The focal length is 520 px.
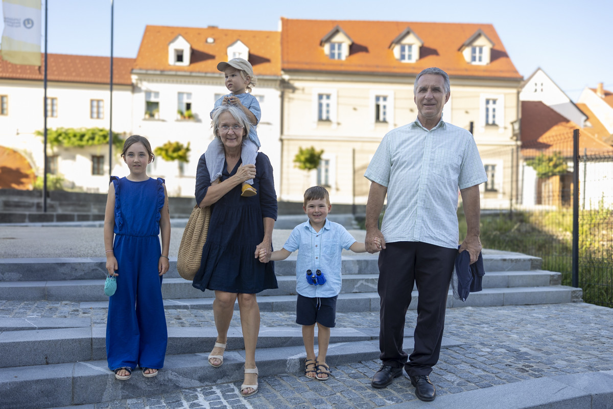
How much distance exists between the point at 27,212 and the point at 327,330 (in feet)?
42.4

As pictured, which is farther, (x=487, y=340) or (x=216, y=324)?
(x=487, y=340)

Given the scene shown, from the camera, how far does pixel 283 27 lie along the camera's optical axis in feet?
103

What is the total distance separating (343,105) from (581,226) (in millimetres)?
22002

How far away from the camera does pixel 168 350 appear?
4.02 m

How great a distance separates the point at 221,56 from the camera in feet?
99.7

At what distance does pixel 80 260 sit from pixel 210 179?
9.49ft

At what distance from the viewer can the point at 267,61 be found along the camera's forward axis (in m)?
29.9

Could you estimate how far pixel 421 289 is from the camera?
369cm

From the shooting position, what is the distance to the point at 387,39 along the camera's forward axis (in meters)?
32.0

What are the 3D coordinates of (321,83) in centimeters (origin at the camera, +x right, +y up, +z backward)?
(85, 682, -2948)

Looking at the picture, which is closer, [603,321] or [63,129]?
[603,321]

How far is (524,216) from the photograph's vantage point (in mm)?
12977

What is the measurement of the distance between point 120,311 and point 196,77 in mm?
26835

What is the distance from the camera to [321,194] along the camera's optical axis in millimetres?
3984

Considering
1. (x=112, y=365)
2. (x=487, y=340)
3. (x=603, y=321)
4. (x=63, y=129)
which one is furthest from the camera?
(x=63, y=129)

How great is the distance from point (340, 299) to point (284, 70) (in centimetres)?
2450

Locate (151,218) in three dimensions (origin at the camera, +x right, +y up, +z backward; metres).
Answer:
(-1.09, -0.09, -3.67)

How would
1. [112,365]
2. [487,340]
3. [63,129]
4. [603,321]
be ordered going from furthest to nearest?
[63,129], [603,321], [487,340], [112,365]

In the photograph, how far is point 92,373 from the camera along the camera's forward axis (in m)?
3.48

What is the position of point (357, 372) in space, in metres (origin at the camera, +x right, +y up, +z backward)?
(0.40, -1.31, -4.10)

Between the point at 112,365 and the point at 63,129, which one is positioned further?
the point at 63,129

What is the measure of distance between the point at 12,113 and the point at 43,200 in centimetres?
1929
